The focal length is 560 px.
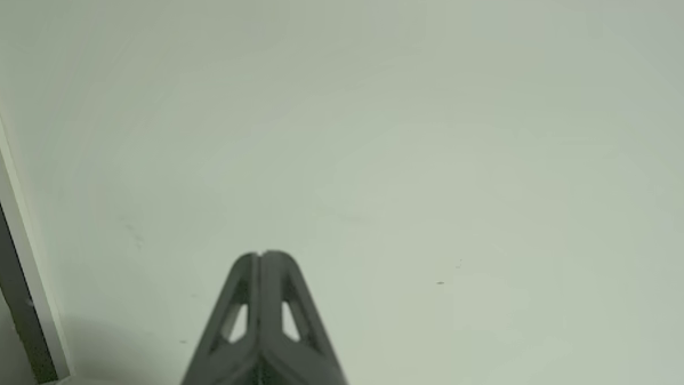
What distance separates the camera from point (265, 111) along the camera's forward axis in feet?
2.018

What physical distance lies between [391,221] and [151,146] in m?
0.294

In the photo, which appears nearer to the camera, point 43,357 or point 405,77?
point 405,77

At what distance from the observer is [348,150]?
645 millimetres

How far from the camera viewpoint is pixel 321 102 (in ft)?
2.005

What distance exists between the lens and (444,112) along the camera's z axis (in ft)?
2.028

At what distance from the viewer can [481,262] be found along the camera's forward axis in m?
0.653

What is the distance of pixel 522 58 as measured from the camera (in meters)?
0.586

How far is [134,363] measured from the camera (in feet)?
2.898

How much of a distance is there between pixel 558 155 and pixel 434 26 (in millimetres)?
181

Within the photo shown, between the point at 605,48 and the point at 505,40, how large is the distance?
0.292 ft

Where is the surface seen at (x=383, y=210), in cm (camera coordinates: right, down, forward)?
(4.6, 2.2, 66.2)

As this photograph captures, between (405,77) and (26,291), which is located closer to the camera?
(405,77)

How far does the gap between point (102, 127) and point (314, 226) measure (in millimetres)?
284

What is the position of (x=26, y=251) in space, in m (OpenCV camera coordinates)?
(-0.446, 0.081, 0.727)

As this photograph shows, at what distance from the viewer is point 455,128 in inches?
24.65

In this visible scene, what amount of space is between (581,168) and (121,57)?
1.589 feet

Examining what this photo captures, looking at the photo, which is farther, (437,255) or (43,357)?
(43,357)

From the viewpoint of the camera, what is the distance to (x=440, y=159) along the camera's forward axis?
63.5 cm

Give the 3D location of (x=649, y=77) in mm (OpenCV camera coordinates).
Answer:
(277, -103, 560)

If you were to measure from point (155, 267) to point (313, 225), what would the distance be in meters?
0.239
